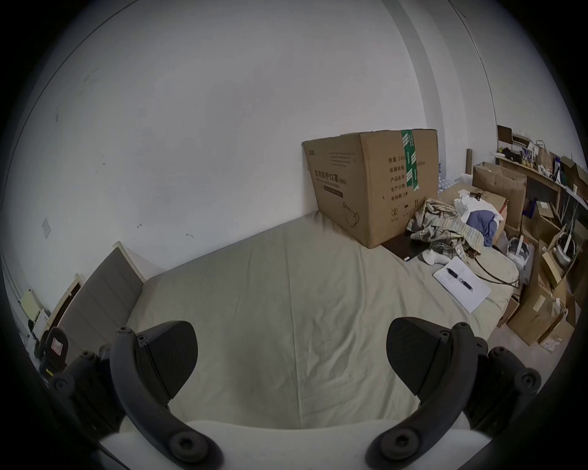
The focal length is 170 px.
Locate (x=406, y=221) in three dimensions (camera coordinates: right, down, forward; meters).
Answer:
(0.551, -0.070, 0.742)

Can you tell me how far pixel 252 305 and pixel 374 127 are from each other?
147.1 cm

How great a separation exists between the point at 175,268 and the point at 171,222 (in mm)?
342

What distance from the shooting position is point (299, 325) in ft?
1.695

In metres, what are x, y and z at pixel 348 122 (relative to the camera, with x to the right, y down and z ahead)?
(0.398, -0.825, 1.054)

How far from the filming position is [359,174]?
622mm

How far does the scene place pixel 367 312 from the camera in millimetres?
486

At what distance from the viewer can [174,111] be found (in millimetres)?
707

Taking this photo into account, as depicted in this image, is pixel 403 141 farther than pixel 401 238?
No

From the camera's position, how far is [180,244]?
1057mm

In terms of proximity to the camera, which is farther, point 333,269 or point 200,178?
point 200,178

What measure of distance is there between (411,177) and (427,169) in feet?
0.477

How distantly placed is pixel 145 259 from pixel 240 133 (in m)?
1.139

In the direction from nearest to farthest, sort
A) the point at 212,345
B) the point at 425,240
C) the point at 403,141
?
the point at 212,345 → the point at 403,141 → the point at 425,240

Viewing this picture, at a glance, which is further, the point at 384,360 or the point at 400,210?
the point at 400,210

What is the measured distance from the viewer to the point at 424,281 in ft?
1.631

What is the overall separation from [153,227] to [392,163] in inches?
56.18

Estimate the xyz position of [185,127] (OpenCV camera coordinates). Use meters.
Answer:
(-0.650, -0.650, 0.778)

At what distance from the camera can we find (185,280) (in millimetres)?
894

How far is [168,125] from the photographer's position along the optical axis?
0.732m

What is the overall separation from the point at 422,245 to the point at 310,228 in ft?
2.078

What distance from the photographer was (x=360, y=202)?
0.693 meters

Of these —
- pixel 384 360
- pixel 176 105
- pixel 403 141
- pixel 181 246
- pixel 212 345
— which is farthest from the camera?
pixel 181 246
